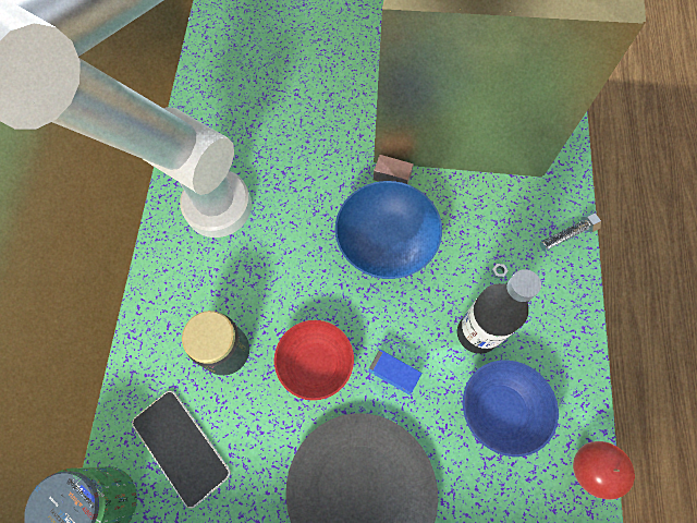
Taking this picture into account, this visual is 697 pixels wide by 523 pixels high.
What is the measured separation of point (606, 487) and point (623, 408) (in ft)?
3.368

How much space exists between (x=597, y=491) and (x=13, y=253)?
2.715 ft

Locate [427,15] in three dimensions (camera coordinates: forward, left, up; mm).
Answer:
(578, -85, 266)

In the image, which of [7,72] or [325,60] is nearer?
[7,72]

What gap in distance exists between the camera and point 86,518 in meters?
0.579

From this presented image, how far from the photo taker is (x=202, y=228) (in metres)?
0.800

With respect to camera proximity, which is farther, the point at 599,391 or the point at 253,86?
the point at 253,86

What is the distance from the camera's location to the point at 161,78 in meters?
1.181

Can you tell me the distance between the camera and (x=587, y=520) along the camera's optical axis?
686 millimetres

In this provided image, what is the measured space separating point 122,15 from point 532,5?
1.369 feet

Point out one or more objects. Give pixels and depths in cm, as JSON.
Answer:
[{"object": "block", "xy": [392, 170], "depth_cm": 83.1}, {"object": "bolt", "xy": [572, 231], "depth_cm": 80.3}, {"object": "phone", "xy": [181, 449], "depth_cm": 71.2}, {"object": "jar", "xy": [216, 342], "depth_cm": 66.6}]

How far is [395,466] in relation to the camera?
2.316ft

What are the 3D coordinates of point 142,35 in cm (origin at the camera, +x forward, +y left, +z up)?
(106.9, 42.6, 46.6)

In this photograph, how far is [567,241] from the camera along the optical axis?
2.686 ft

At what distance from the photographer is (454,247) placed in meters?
0.818

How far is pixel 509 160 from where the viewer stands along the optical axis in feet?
2.703

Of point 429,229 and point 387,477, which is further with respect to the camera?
point 429,229

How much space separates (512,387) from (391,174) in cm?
35.7
